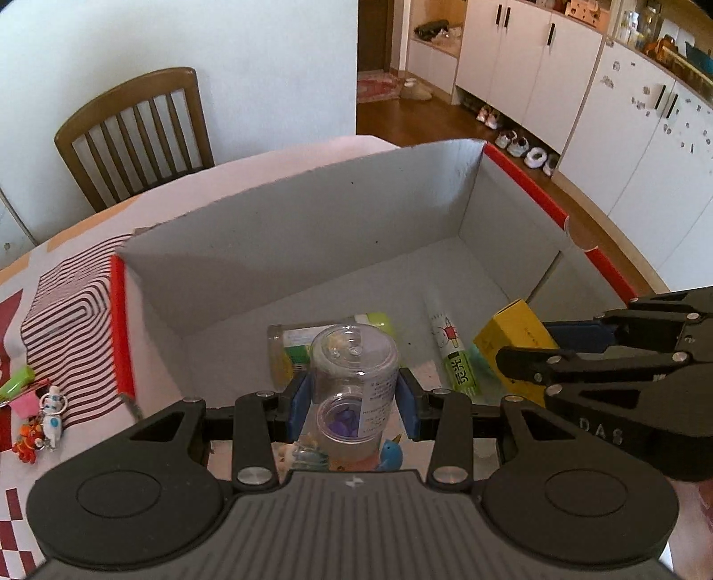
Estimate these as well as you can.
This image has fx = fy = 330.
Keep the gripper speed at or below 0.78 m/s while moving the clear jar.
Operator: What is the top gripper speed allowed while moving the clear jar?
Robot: The gripper may move at up to 0.78 m/s.
Operator: Please tell me the depth of the point at (117, 301) as seen from the camera.
Robot: 14.6 centimeters
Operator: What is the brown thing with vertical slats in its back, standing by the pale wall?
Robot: A wooden chair
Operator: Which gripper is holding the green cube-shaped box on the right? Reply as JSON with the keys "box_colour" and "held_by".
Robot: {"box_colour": "yellow, not green", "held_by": "the black gripper on the right"}
Operator: what is distance of the point at (436, 325) to the camera
Robot: 24.6 centimeters
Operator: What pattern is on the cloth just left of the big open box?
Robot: It has dark and light stripes.
